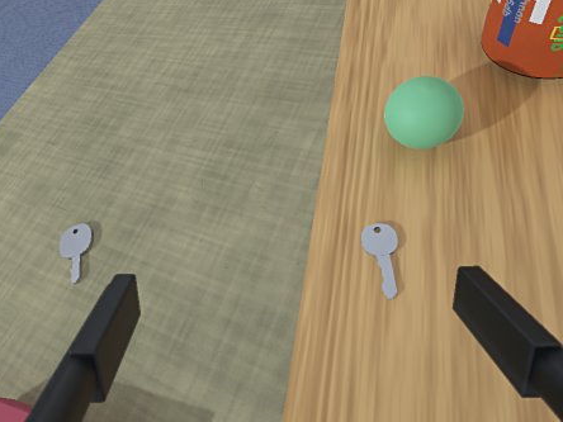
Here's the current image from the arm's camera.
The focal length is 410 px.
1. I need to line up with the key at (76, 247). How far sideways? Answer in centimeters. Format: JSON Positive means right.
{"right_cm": -13.2}
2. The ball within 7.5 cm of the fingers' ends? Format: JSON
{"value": false}
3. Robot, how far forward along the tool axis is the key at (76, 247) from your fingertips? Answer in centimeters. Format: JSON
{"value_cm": 15.4}
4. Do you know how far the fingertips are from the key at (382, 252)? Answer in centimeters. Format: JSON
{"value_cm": 12.7}
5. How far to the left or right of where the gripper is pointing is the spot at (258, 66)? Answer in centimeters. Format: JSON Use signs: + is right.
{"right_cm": -0.6}
